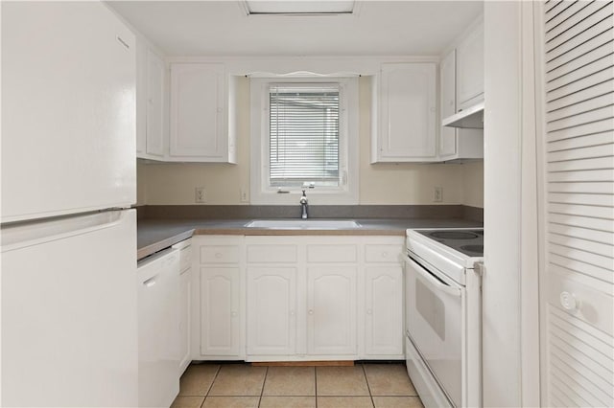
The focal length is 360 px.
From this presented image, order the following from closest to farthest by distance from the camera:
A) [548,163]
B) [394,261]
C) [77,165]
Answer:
[77,165]
[548,163]
[394,261]

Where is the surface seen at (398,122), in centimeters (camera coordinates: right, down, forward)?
(65, -58, 255)

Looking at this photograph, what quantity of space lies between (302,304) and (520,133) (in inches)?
61.3

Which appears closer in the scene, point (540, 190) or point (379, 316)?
point (540, 190)

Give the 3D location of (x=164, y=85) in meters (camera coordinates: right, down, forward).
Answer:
(-1.00, -0.83, 2.51)

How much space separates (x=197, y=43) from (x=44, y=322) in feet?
7.00

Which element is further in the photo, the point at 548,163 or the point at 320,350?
the point at 320,350

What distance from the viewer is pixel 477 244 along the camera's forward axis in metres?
1.63

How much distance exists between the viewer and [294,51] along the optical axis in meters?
2.47

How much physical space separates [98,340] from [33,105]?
1.71ft

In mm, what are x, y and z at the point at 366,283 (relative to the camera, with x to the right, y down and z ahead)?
(367, 485, 2191)

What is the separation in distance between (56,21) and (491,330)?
1.48m

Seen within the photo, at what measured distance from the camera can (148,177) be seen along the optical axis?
2.83 metres

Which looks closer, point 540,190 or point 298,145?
point 540,190

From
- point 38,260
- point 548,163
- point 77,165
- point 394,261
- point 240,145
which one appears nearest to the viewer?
point 38,260

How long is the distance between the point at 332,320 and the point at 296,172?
122cm

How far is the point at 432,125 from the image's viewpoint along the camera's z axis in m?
2.53

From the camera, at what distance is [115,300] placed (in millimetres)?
900

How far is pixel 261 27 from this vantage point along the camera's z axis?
212 centimetres

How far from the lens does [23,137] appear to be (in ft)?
1.98

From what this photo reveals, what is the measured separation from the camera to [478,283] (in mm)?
1330

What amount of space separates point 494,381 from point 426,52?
2087 mm

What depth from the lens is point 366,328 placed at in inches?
86.8
